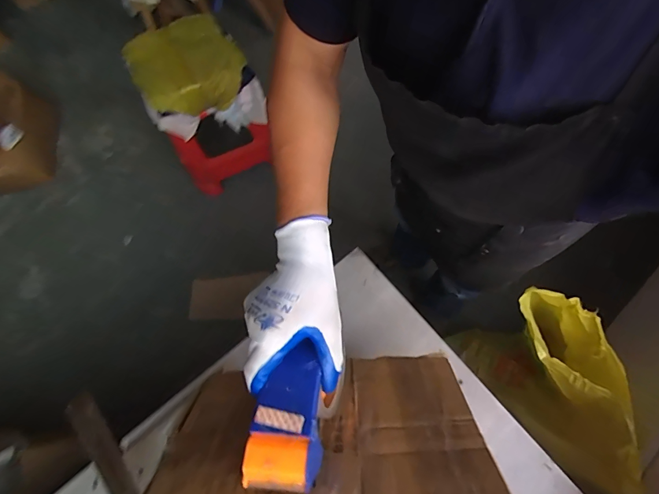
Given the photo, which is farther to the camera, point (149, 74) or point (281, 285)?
point (149, 74)

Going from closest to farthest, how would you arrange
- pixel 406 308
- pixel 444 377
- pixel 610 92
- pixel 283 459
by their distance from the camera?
pixel 610 92
pixel 283 459
pixel 444 377
pixel 406 308

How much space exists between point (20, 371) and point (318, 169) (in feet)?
5.03

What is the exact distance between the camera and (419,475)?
1.094ft

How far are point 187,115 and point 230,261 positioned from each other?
54.3cm

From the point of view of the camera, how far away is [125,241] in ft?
5.21

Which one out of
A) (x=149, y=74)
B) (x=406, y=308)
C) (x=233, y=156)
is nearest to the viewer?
(x=406, y=308)

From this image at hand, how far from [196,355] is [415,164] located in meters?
1.33

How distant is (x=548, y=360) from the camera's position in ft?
2.37

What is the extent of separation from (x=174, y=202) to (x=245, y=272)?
1.815 feet

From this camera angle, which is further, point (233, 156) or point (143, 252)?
point (143, 252)

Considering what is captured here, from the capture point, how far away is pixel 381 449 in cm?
36.3

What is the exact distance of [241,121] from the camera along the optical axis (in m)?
1.28

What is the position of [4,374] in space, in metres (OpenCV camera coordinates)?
(-1.095, 0.426, 1.372)

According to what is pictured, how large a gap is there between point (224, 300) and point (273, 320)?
1150 mm

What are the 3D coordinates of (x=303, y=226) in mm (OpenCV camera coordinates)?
(-26, -22, 381)

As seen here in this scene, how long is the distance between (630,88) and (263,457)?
0.37m

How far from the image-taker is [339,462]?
13.85 inches

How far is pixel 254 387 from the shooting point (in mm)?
366

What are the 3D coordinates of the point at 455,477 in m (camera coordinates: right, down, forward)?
(0.113, 0.204, 0.328)

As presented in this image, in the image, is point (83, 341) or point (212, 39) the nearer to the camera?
point (212, 39)

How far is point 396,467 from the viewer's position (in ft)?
1.13

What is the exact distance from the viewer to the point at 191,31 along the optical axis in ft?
4.04
